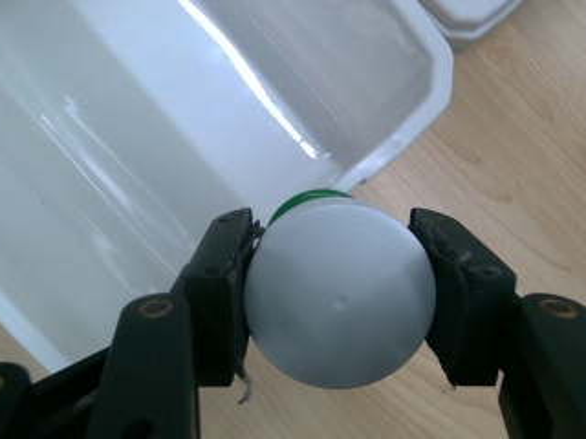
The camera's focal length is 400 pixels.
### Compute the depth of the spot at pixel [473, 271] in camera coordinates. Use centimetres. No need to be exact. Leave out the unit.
7

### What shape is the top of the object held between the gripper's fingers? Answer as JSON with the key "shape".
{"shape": "round"}

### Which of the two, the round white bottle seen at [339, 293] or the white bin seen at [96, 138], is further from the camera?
white bin

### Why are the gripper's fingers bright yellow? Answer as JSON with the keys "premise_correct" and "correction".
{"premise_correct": false, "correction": "The gripper's fingers are black, not bright yellow."}

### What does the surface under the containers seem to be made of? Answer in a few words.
Light wood or wood-look laminate

